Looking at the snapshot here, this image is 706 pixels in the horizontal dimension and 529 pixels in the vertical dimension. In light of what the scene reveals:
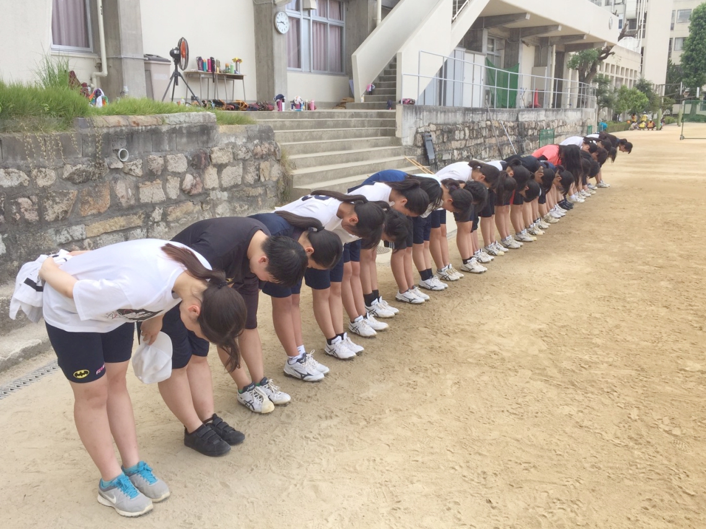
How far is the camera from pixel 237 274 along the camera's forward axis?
8.43 ft

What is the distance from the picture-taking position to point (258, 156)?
587 cm

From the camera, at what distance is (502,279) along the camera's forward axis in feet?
17.8

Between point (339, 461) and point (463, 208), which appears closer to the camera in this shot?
point (339, 461)

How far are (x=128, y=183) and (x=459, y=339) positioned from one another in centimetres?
276

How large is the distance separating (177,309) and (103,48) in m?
6.36

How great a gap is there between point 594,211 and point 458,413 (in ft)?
22.8

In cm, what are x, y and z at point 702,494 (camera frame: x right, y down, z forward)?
(141, 93, 232)

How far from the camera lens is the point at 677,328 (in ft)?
13.6

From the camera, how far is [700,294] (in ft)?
16.2

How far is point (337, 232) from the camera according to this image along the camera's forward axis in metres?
3.43

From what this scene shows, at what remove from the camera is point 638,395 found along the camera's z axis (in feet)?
10.3

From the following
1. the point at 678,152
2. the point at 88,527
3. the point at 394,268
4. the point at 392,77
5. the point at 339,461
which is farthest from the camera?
the point at 678,152

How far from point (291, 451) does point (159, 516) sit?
63 centimetres

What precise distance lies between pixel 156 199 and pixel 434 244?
243 centimetres

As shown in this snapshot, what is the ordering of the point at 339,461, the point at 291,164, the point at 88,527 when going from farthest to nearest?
1. the point at 291,164
2. the point at 339,461
3. the point at 88,527

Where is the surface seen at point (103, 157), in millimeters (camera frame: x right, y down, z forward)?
(-1826, -785, 4215)

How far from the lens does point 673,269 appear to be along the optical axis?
5684 millimetres

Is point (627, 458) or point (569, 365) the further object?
point (569, 365)

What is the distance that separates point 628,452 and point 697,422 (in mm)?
551

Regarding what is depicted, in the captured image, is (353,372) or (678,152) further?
(678,152)

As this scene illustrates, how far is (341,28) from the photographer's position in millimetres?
12469

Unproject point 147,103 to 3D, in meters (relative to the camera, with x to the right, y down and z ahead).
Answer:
(-1.74, -1.37, 4.87)
